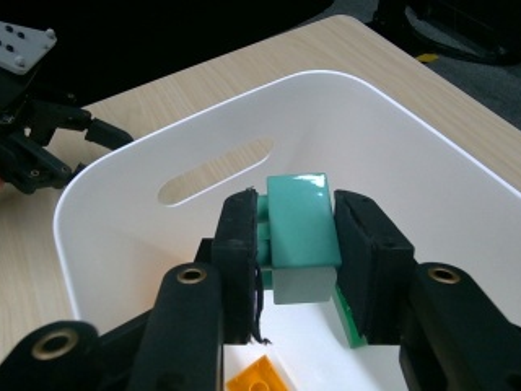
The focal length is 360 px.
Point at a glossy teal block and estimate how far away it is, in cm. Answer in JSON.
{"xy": [305, 248], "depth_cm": 9.4}
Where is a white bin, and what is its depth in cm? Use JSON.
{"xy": [337, 131], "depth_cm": 23.5}
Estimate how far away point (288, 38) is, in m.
0.49
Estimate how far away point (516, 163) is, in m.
0.36
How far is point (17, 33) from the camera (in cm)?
24.5
